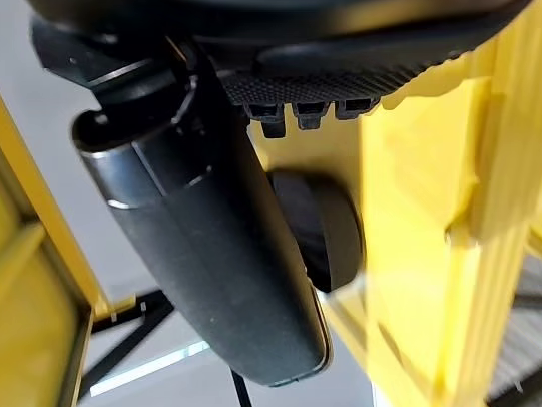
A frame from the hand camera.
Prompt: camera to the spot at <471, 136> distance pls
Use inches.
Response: Approximately 5.2 in

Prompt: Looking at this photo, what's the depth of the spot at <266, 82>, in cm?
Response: Approximately 7.0 cm

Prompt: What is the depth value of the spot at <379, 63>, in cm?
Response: Approximately 6.1 cm

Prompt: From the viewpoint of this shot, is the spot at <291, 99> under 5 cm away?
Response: Nope

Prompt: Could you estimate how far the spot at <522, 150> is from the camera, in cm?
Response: Approximately 13.2 cm

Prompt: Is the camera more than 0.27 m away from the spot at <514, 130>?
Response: Nope

